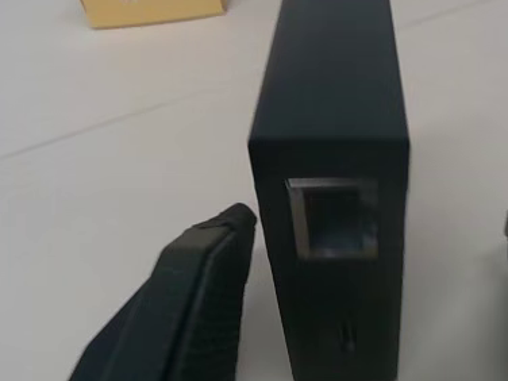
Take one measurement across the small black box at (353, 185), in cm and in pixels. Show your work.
Actual span ≈ 1.8 cm
Endpoints: (256, 185), (407, 185)
Span in the image = 407 - 256 = 151 px
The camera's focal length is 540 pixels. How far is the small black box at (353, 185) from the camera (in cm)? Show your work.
Depth = focal length × actual span / span in the image = 540 × 1.8 / 151 = 6.4 cm
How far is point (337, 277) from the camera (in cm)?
7.2
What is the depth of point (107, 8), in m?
0.201
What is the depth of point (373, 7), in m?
0.096
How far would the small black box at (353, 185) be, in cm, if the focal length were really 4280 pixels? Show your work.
Depth = focal length × actual span / span in the image = 4280 × 1.8 / 151 = 51.0 cm
